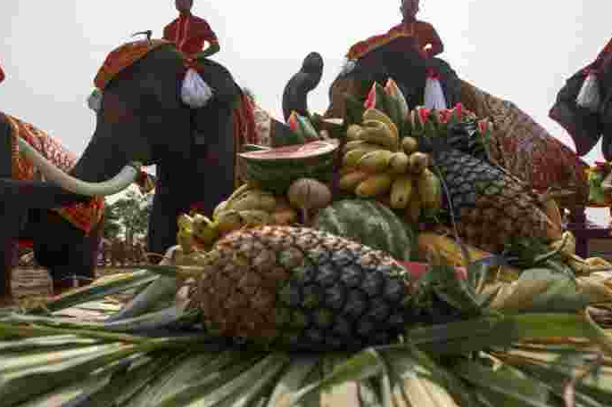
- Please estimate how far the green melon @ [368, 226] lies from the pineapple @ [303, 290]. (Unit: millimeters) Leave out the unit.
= 238
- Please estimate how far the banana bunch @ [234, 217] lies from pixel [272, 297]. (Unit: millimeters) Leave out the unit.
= 277
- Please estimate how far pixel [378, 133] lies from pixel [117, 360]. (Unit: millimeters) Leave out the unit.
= 483
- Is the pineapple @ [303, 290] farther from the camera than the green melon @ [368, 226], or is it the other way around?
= green melon
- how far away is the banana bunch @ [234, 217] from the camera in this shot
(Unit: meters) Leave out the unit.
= 0.843
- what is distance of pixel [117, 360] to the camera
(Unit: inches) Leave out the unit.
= 22.3
